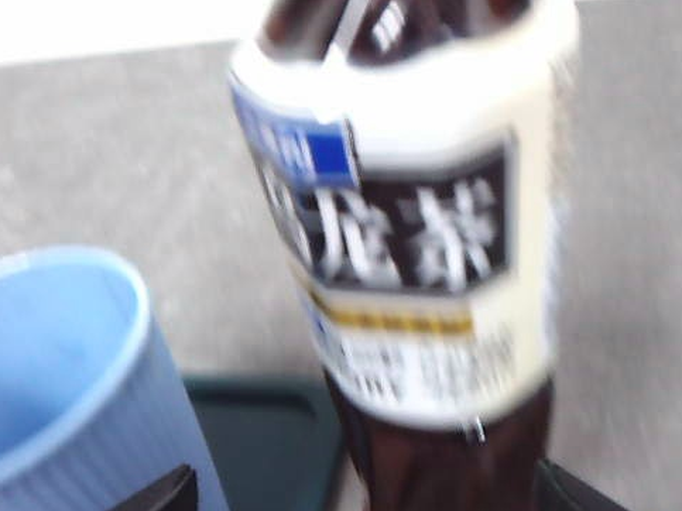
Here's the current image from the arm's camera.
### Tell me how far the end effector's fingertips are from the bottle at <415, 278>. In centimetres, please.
~4.5 cm

